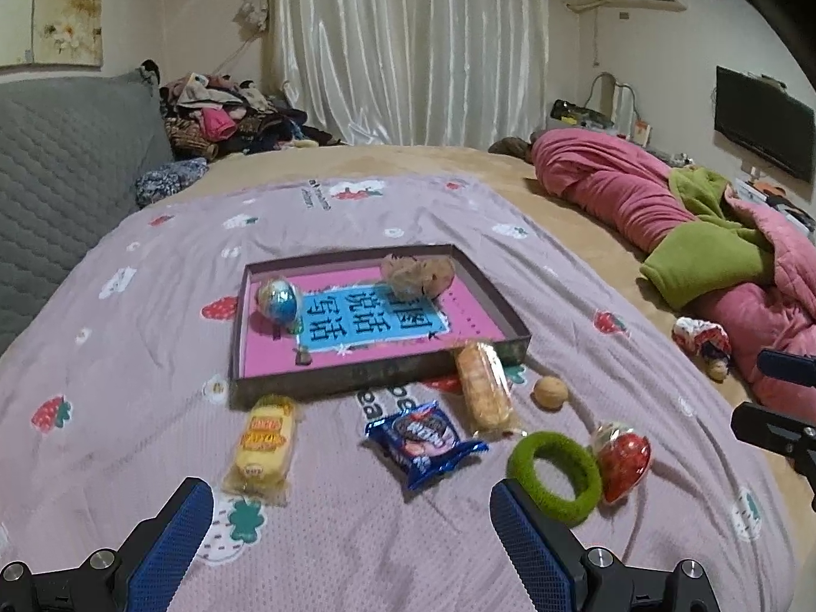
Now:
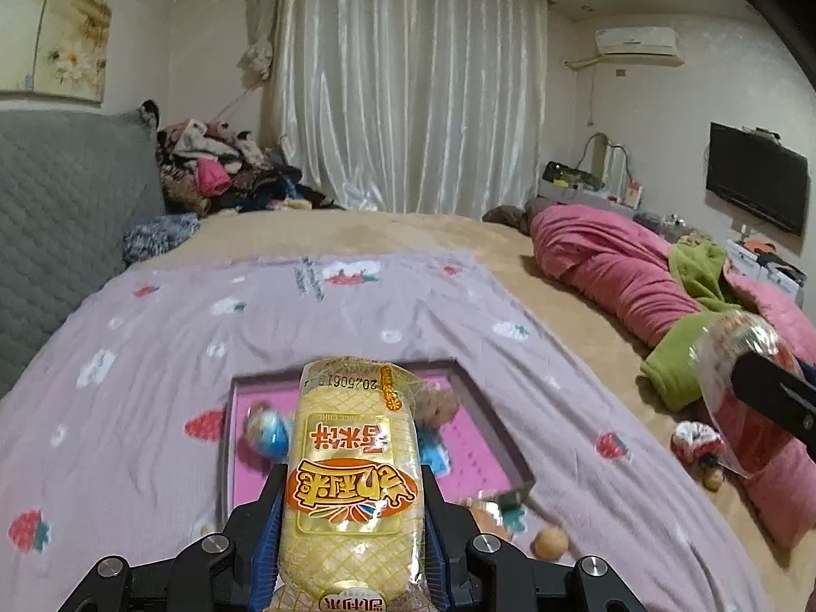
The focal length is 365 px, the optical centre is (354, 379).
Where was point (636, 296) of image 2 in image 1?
[634, 208]
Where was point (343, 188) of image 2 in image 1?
[349, 128]
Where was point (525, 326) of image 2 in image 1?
[524, 228]
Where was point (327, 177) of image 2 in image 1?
[332, 118]
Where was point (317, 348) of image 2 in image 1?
[324, 244]
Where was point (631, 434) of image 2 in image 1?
[630, 319]
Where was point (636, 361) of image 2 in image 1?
[636, 266]
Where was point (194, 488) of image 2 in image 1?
[209, 355]
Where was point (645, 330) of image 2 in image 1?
[644, 238]
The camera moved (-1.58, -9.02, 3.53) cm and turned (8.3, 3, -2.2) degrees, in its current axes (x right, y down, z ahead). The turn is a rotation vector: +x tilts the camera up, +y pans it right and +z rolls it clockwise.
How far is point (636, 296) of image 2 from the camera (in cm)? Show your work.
Same point in image 1: (634, 208)
Lens distortion: too large to triangulate
Depth ≈ 62.8 cm
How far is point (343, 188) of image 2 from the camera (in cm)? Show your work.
Same point in image 1: (349, 128)
Lens distortion: too large to triangulate
Depth ≈ 224.7 cm
